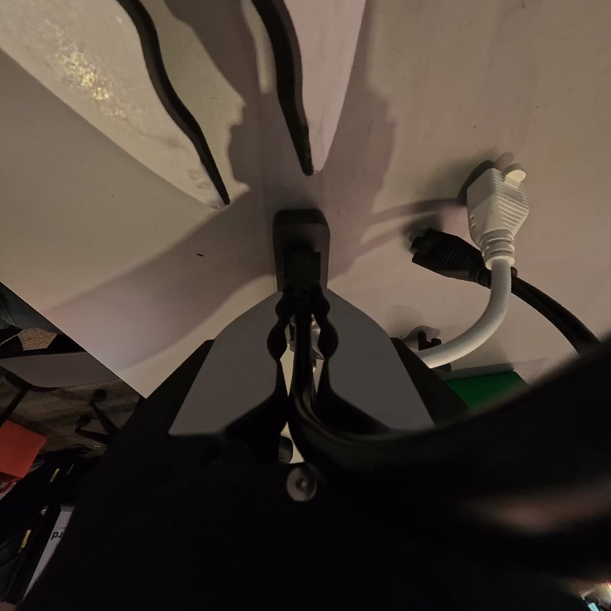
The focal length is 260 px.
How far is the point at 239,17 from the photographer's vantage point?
11.7cm

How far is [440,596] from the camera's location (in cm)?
3.8

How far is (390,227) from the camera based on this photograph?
19.4 cm

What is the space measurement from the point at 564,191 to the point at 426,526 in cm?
24.6

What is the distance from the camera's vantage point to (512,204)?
15.2cm

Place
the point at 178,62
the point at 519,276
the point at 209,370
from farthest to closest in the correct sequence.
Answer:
the point at 519,276 → the point at 178,62 → the point at 209,370

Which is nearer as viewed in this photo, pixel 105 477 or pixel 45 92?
pixel 105 477

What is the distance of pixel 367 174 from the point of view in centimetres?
16.7

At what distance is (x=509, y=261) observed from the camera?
14.3 cm

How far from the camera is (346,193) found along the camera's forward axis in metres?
0.174

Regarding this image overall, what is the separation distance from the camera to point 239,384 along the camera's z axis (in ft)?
0.250

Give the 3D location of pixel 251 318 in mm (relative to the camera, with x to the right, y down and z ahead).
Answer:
(-22, 5, 105)

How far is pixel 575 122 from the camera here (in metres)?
0.155

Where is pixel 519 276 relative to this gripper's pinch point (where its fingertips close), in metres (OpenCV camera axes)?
(0.198, -0.020, 0.090)

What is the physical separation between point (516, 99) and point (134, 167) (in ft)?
0.739

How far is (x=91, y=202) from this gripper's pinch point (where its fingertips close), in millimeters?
152

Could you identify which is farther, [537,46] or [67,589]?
[537,46]

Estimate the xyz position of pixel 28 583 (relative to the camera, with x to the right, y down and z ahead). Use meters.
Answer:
(-0.472, 0.472, 0.436)

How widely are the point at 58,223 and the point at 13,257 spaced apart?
0.053 m

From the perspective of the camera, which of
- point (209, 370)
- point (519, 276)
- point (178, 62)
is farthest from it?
point (519, 276)

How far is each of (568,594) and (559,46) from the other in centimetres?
21.9

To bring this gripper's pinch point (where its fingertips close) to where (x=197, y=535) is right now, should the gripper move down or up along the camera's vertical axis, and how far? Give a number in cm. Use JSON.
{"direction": "down", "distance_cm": 4.5}

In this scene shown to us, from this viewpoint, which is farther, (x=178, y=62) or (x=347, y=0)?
(x=178, y=62)

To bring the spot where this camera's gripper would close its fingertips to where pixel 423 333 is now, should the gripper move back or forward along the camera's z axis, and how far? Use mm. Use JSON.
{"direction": "forward", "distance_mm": 133}

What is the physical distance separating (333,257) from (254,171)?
8.5 cm

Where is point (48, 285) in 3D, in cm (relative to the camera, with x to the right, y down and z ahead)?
(-20.7, -1.6, 20.6)

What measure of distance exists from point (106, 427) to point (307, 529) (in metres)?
2.012
